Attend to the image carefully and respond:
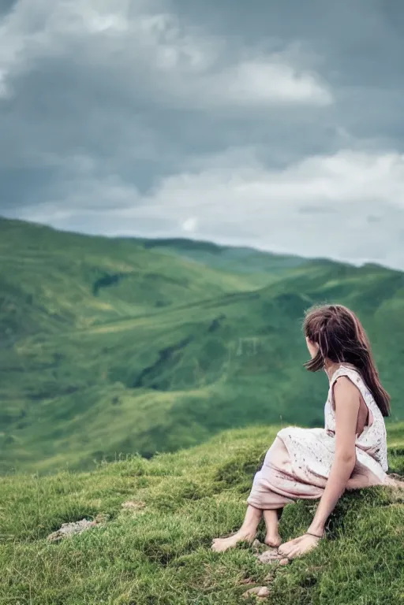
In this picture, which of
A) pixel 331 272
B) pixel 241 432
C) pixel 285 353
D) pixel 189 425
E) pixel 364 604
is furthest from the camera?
pixel 331 272

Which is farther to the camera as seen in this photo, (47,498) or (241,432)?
(241,432)

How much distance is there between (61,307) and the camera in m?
26.1

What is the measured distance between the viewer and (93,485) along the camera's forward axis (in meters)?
7.96

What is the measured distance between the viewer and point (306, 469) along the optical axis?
502cm

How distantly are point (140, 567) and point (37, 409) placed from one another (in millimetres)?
17748

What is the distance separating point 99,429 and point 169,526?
13.1m

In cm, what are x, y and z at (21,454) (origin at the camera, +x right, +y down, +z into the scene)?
(-487, 413, 1861)

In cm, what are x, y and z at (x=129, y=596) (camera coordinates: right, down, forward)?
(-48, 193, 452)

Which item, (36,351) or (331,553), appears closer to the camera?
(331,553)

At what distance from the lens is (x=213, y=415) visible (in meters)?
18.9

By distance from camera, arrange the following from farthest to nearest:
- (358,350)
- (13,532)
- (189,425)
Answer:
(189,425), (13,532), (358,350)

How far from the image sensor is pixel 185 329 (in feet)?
77.5

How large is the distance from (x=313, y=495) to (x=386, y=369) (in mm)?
15448

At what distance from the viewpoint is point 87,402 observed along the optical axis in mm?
21406

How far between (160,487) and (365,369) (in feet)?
10.9

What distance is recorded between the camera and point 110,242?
30578 mm

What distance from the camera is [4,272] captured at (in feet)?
89.0

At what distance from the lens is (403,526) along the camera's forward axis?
4617 millimetres

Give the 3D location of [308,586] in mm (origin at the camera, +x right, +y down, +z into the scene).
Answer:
(677, 1801, 4359)

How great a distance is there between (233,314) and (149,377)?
12.9 ft

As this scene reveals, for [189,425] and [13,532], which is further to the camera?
[189,425]

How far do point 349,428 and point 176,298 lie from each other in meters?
23.9
